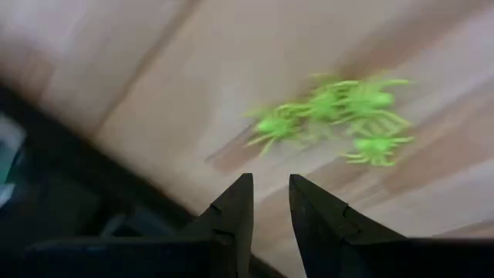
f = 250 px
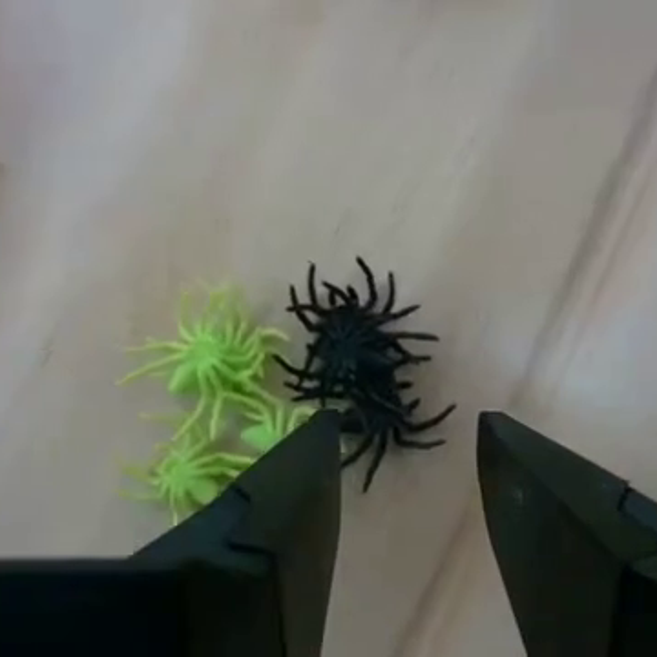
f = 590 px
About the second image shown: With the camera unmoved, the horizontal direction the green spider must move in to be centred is right.
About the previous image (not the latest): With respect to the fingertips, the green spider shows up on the right side of the frame.
